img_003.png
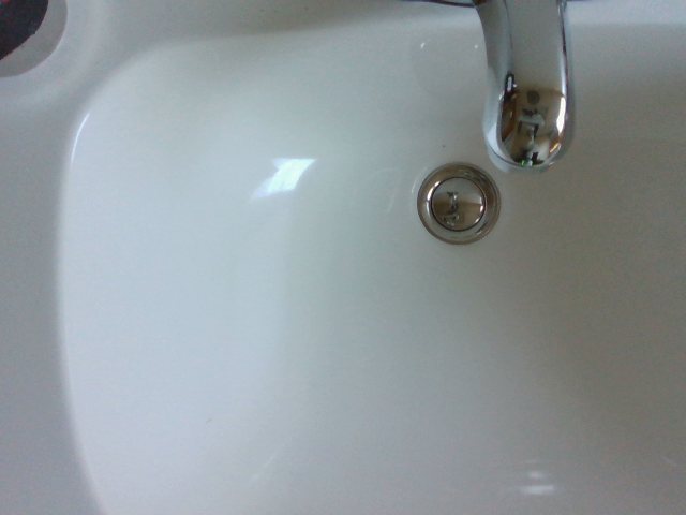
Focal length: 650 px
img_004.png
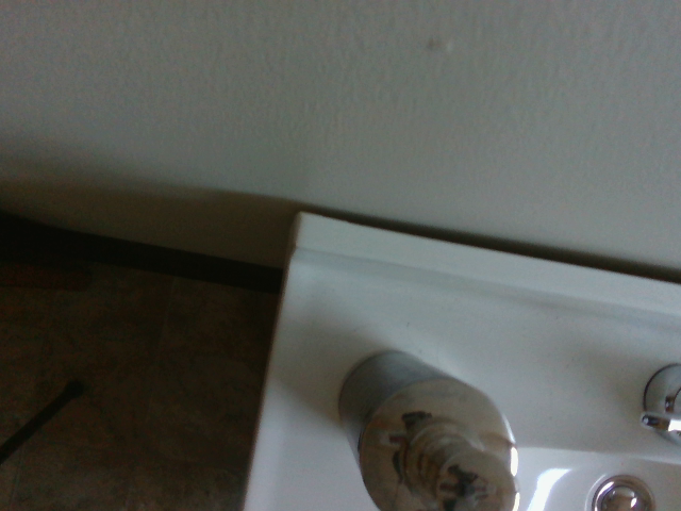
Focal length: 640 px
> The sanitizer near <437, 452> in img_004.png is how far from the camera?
~8.6 inches
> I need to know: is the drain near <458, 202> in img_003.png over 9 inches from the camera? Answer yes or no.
yes
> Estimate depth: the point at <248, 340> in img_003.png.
~16.3 inches
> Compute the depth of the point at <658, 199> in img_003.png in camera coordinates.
~16.4 inches
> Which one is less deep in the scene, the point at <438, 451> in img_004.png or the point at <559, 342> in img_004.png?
the point at <438, 451> in img_004.png
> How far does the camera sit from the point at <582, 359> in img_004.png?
~16.1 inches
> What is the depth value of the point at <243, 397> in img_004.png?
~48.6 inches
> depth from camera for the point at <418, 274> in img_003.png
~17.1 inches
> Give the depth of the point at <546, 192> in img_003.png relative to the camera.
~17.0 inches
